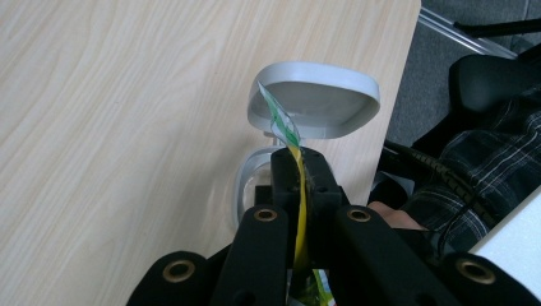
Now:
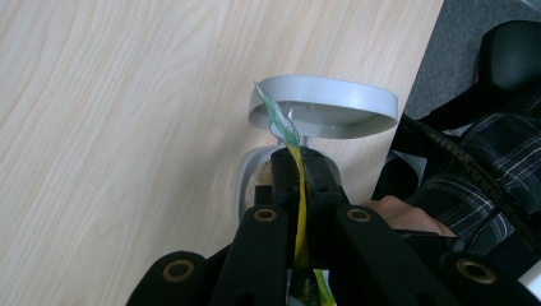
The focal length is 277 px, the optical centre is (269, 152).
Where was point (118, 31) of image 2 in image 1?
[124, 59]
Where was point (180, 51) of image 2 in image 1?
[180, 77]
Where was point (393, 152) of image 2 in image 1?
[383, 173]
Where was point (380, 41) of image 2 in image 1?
[361, 71]
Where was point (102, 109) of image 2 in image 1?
[103, 127]
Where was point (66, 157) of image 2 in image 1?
[64, 173]
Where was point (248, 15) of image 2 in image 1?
[242, 48]
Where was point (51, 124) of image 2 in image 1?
[52, 141]
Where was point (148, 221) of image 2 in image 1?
[142, 238]
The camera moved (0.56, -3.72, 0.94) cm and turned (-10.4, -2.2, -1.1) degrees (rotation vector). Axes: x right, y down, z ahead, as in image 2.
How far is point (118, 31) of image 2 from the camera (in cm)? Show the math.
In image 1: (124, 59)
Lens distortion: small
Without the rotation = (124, 59) rotated by (10.4, 2.2, 1.1) degrees = (128, -2)
Parallax in y = -2 - 31 = -33 px
Pixels from centre = -2 - 152 = -154 px
Depth = (focal length × move down - pixels from centre × move ahead) / parallax = (277 × (-3.72) - (-154) × 0.94) / (-33) = (-1030.44 - (-144.76)) / (-33) = -885.68 / (-33) = 26.8 cm
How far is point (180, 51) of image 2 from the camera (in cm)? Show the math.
In image 1: (180, 77)
Lens distortion: small
Without the rotation = (180, 77) rotated by (10.4, 2.2, 1.1) degrees = (188, 19)
Parallax in y = 19 - 51 = -32 px
Pixels from centre = 19 - 152 = -133 px
Depth = (focal length × move down - pixels from centre × move ahead) / parallax = (277 × (-3.72) - (-133) × 0.94) / (-32) = (-1030.44 - (-125.02)) / (-32) = -905.42 / (-32) = 28.3 cm
